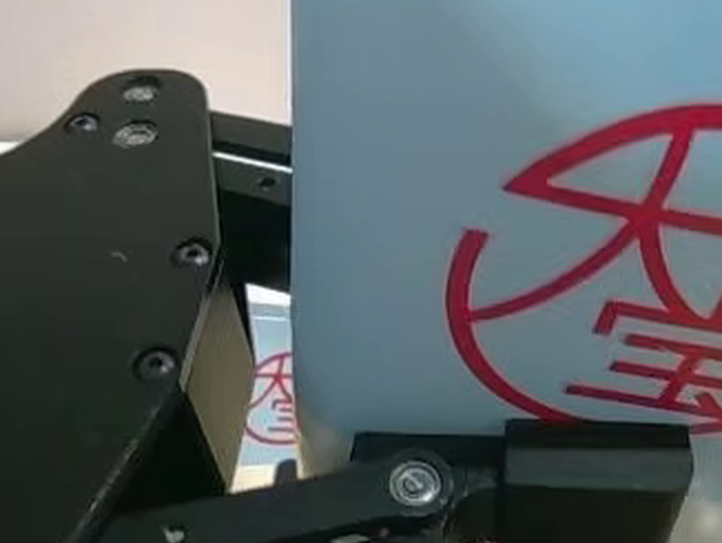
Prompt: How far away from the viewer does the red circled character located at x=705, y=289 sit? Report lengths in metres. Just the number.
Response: 0.074

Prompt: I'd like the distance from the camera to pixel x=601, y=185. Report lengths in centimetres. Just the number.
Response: 7.0

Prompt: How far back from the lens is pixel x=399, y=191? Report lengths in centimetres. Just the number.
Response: 7.3

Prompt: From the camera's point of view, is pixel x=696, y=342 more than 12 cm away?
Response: No

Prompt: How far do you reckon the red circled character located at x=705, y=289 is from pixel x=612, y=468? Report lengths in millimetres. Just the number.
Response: 20

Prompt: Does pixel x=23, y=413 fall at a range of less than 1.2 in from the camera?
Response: No

